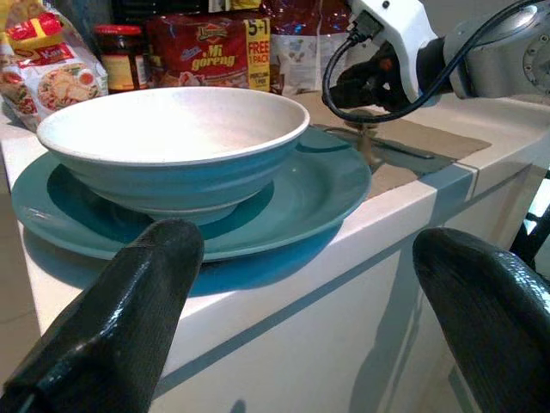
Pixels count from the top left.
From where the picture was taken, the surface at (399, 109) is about 31.8 centimeters away.
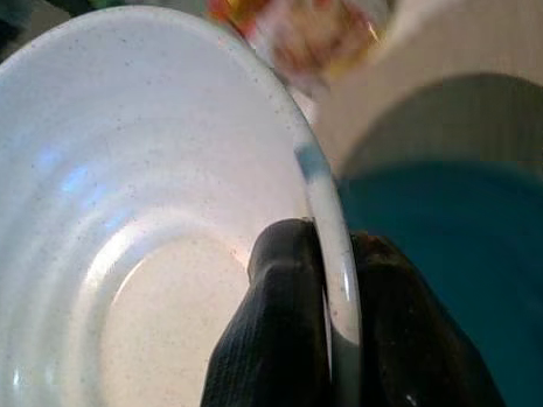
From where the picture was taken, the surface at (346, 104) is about 34.8 centimeters away.
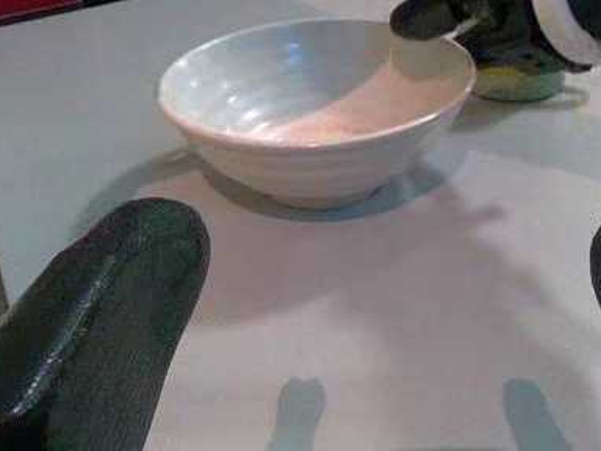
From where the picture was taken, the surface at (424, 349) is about 24.7 centimeters away.
